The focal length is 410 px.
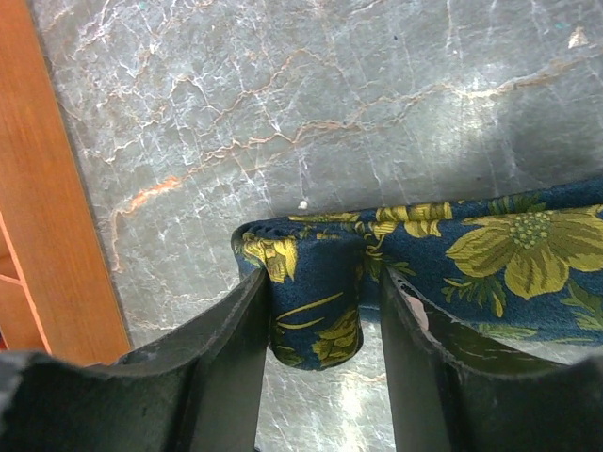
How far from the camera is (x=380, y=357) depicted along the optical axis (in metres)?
0.17

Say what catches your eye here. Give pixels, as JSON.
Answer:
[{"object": "navy tie", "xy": [528, 244]}]

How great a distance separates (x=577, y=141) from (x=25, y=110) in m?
0.28

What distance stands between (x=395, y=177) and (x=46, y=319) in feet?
0.80

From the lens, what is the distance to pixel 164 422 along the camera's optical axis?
56mm

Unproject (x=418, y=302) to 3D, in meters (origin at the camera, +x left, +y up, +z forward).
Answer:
(-0.031, -0.020, 0.106)

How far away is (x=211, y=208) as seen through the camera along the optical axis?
20.6cm

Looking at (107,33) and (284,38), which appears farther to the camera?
(107,33)

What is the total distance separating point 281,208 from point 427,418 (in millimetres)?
116

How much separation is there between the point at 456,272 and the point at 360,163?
0.05 metres

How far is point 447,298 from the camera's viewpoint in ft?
0.42

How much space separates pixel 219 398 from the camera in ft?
0.26

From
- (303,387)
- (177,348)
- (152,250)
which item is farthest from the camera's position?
(152,250)

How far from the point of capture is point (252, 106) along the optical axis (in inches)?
6.69

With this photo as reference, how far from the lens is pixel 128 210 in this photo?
25.4 cm

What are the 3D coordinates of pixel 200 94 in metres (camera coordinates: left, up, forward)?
(0.045, 0.059, 0.186)

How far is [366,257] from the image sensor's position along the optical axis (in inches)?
5.46
